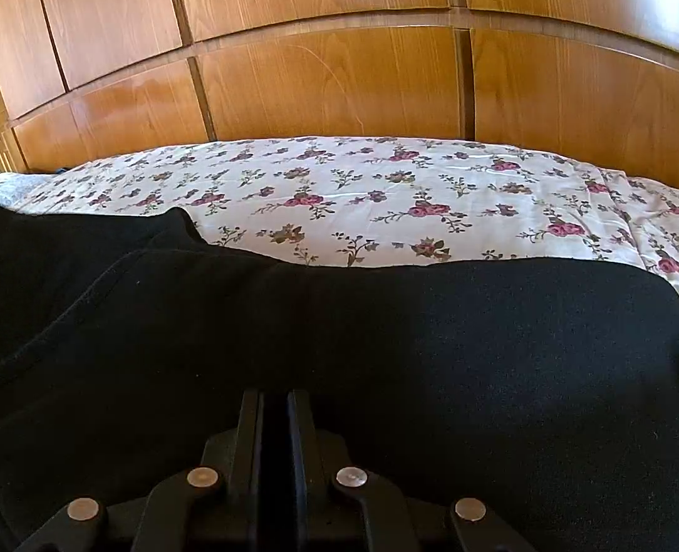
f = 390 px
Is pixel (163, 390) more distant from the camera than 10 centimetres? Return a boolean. True
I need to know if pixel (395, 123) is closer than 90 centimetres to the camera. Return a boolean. True
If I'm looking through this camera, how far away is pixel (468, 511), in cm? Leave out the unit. 6.7
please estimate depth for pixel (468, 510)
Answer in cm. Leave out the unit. 6.8
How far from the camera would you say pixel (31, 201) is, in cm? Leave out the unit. 46.6
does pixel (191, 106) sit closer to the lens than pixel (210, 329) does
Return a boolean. False
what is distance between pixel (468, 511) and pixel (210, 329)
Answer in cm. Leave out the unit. 12.9
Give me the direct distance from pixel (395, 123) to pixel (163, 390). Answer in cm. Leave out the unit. 42.3
